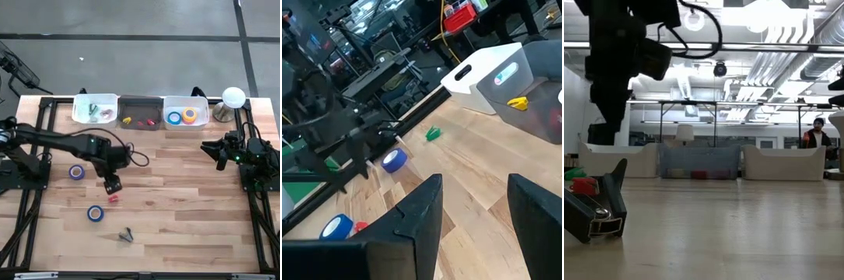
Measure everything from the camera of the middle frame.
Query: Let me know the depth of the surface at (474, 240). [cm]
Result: Around 29.1 cm.
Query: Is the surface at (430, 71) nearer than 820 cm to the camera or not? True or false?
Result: true
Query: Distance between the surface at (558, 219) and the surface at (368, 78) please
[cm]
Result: I'd say 131.3 cm.
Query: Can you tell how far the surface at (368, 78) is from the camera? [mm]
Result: Its depth is about 1297 mm.
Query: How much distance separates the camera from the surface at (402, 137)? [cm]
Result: That's 74.6 cm.
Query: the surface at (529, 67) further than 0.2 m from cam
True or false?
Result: true
